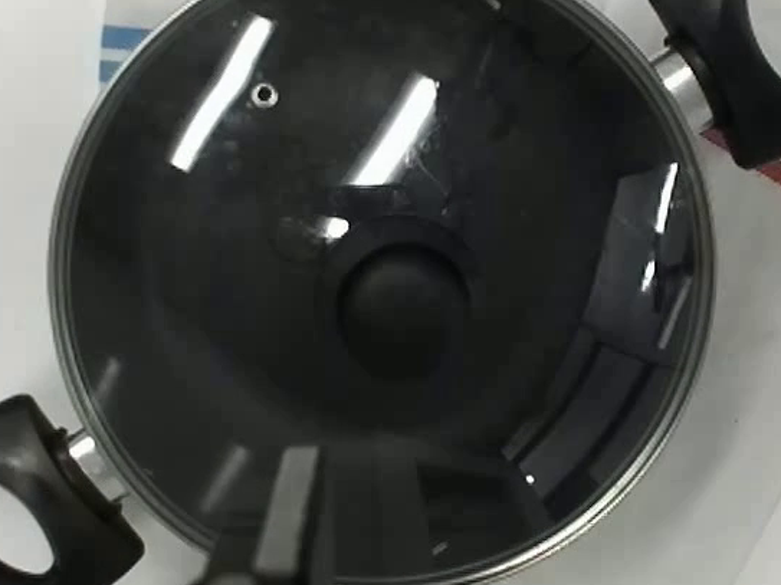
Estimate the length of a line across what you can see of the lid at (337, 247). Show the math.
Actual size ≈ 24.5 cm
Edges: (75, 155), (690, 372)
Size in pixels = √((690 - 75)² + (372 - 155)²) = 652 px
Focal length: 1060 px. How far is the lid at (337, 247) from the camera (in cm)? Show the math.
Distance from the camera = focal length × actual size / size in pixels = 1060 × 24.5 / 652 = 39.8 cm
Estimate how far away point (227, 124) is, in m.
0.395
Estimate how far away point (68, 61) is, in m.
0.480
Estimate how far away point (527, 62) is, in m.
0.394
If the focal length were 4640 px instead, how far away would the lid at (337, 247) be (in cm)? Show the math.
Distance from the camera = focal length × actual size / size in pixels = 4640 × 24.5 / 652 = 174.4 cm
